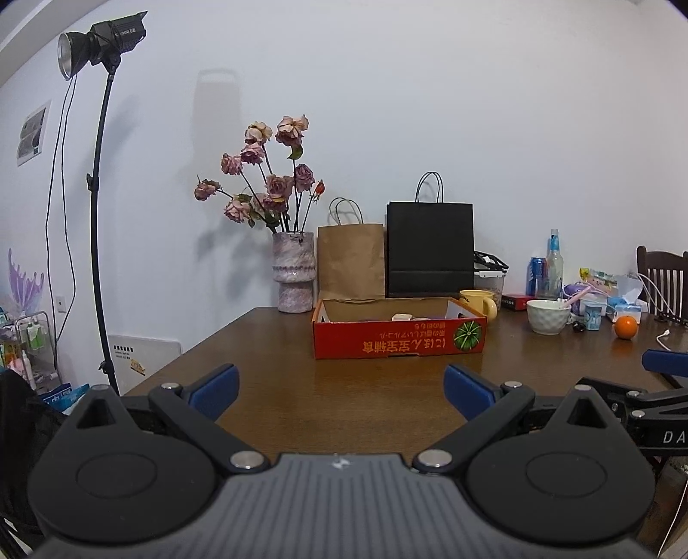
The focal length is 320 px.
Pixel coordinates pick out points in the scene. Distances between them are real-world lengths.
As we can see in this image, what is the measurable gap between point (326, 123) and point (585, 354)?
0.990m

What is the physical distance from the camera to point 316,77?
0.950 metres

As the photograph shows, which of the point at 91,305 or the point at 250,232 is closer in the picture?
the point at 250,232

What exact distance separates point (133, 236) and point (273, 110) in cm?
73.3

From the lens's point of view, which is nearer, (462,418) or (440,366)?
(462,418)

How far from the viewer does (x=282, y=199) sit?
824 mm

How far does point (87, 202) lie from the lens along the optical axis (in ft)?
3.551

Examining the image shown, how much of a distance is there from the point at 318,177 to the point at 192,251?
52.3 cm

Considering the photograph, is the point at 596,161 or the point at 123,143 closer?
the point at 596,161

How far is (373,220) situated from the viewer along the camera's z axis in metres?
1.006

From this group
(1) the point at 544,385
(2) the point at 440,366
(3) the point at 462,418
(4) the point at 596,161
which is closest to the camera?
(3) the point at 462,418

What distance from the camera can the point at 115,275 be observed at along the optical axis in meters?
1.116

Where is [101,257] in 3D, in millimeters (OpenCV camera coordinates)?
(-1051, -130, 1111)

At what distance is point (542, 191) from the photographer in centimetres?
93.8

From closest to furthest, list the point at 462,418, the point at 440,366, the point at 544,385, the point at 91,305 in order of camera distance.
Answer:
the point at 462,418 < the point at 544,385 < the point at 440,366 < the point at 91,305

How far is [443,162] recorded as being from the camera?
3.152 feet

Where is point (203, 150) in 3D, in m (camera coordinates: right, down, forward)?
(-0.505, -0.497, 1.018)

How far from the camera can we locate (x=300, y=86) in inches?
37.77

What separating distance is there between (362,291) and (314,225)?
0.271 metres

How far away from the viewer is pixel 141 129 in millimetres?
1021

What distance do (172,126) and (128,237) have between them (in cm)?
48.0

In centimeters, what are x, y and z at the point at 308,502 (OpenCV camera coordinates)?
(-0.6, 3.8, 4.7)

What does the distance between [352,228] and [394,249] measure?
0.149 metres
